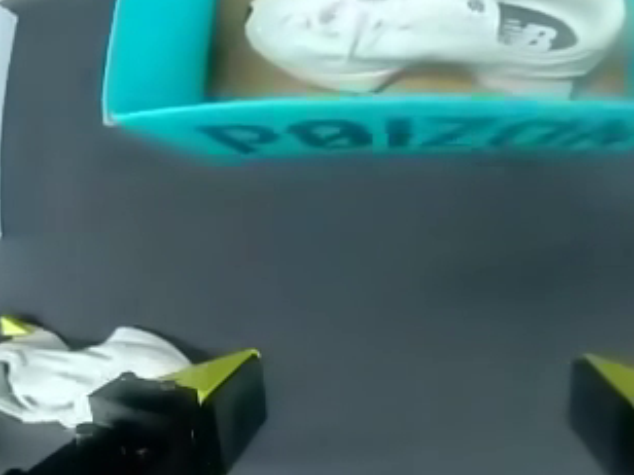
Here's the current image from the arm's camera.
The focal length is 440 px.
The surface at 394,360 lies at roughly 14.4 in from the camera.
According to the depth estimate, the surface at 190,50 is 13.2 in from the camera.
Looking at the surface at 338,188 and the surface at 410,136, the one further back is the surface at 338,188.
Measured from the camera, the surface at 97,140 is 16.2 in away.
